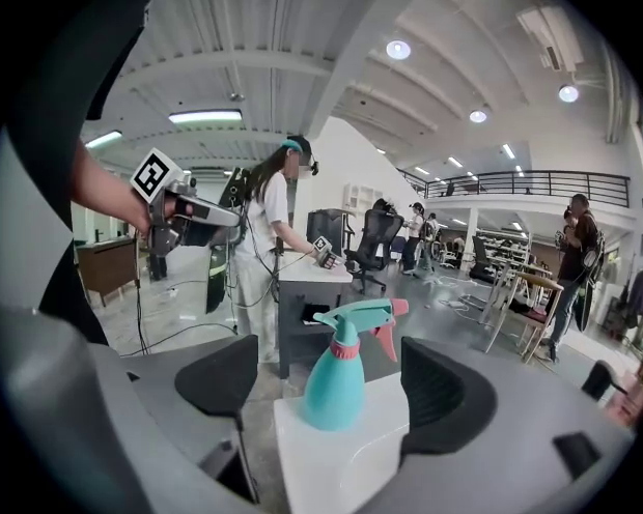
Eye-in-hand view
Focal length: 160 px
Distance of pixel (x=443, y=298) from the lens? Roughly is fine.

2.0 m

Work out how far the bottle located at (x=337, y=372) is from pixel (x=389, y=165). Roughly is fine.

5.0 m

i need the depth for pixel (x=408, y=300)
Roughly is fine.

1.9 m

